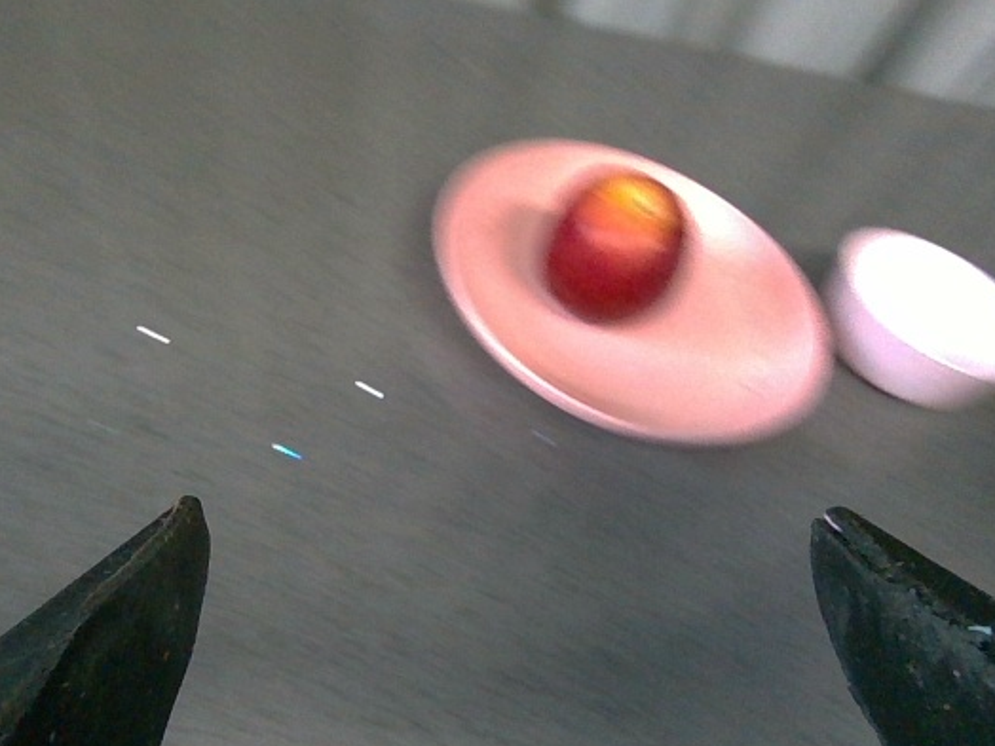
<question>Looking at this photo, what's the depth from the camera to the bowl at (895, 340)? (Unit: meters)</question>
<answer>0.426m</answer>
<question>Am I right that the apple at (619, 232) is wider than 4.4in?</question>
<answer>No</answer>
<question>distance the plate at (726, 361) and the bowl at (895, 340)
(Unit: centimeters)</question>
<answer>9.7cm</answer>
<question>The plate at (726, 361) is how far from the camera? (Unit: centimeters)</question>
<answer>42.6cm</answer>
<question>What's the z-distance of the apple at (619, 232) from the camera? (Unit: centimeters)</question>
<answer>37.5cm</answer>
